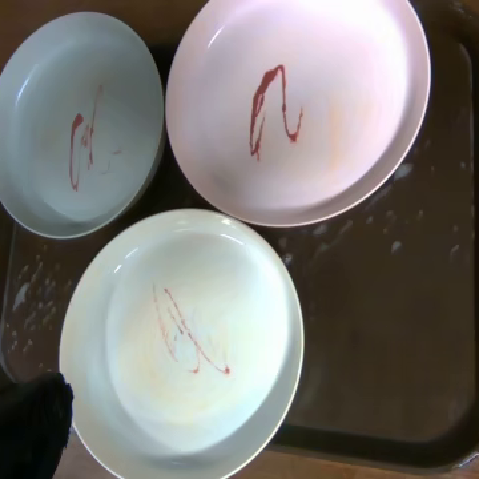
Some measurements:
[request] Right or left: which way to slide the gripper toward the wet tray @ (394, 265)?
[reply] right
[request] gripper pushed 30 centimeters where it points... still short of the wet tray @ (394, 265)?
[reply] no
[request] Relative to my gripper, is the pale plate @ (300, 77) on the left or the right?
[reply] right
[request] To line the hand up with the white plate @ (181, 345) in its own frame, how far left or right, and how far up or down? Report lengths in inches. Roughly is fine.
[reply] left: 3 inches and down: 5 inches
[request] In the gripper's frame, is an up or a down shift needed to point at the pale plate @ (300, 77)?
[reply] up
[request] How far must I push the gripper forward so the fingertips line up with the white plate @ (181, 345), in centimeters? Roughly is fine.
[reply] 18 centimeters
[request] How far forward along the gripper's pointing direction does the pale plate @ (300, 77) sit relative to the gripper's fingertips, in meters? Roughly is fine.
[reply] 0.26 meters
